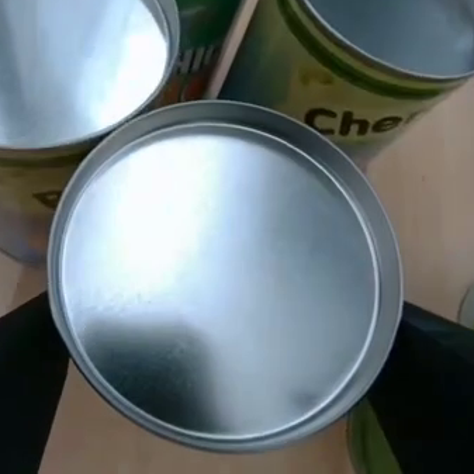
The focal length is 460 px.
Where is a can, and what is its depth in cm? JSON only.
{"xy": [225, 273], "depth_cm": 8.6}
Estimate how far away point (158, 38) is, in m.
0.105
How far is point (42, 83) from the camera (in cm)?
9.6
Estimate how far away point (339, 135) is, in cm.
14.0
